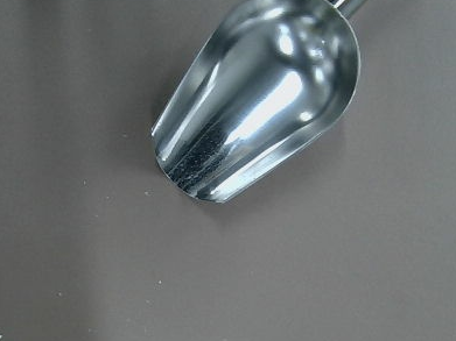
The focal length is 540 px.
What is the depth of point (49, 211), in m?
0.378
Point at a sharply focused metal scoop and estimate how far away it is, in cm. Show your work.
Pixel: (258, 96)
Endpoints: (224, 20), (344, 110)
Apparent span = √((344 − 224)² + (110 − 20)²) = 150 px
True span ≈ 9.6 cm
Depth = focal length × true span / apparent span = 540 × 9.6 / 150 = 34.6 cm
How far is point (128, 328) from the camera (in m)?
0.381
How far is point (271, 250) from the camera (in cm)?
38.1
